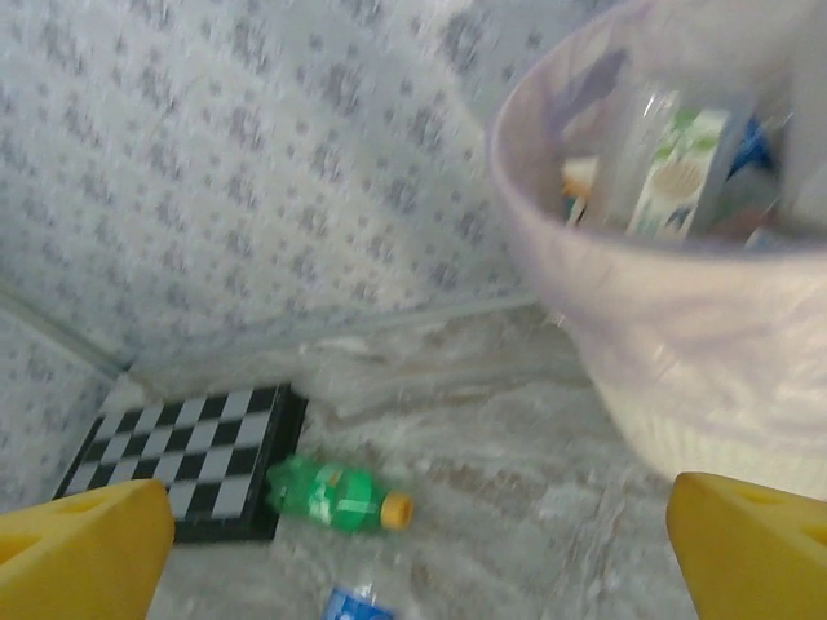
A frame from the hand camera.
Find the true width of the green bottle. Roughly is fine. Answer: About 5cm.
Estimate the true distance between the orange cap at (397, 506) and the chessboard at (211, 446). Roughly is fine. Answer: About 28cm.
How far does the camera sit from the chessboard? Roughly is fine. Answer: The chessboard sits about 61cm away.
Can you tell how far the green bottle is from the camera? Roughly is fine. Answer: Maybe 47cm.
